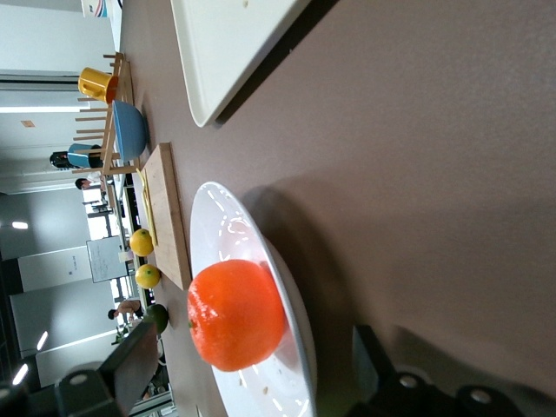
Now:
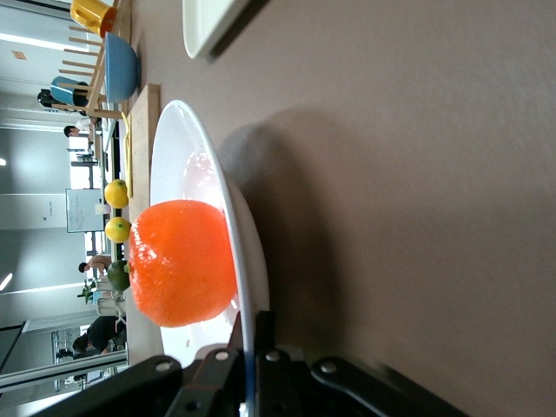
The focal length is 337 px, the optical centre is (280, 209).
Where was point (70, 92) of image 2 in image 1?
[86, 156]
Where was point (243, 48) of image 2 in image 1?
[246, 119]
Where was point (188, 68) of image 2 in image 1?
[196, 130]
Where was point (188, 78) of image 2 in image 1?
[198, 140]
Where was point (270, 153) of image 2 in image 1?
[286, 209]
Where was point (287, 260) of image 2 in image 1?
[316, 300]
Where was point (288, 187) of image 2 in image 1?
[307, 238]
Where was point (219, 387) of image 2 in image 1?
on the gripper
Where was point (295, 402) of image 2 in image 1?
on the gripper
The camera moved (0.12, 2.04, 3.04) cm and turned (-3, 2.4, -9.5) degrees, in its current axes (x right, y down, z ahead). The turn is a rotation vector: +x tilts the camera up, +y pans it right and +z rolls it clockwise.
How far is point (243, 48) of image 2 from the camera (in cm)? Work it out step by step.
Match in image 1: (246, 119)
Lens distortion: small
Corrected for the turn = (246, 119) rotated by (3, -2.4, 9.5) degrees = (248, 94)
Disparity in y = 94 - 48 = 46 px
Pixels from centre = 94 - 209 = -115 px
Depth = (focal length × move down - pixels from centre × move ahead) / disparity = (337 × 2.04 - (-115) × 3.04) / 46 = (687.48 - (-349.6)) / 46 = 1037.08 / 46 = 22.5 cm
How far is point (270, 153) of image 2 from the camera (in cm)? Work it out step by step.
Match in image 1: (286, 209)
Lens distortion: small
Corrected for the turn = (286, 209) rotated by (3, -2.4, 9.5) degrees = (273, 191)
Disparity in y = 191 - 153 = 38 px
Pixels from centre = 191 - 209 = -18 px
Depth = (focal length × move down - pixels from centre × move ahead) / disparity = (337 × 2.04 - (-18) × 3.04) / 38 = (687.48 - (-54.72)) / 38 = 742.2 / 38 = 19.5 cm
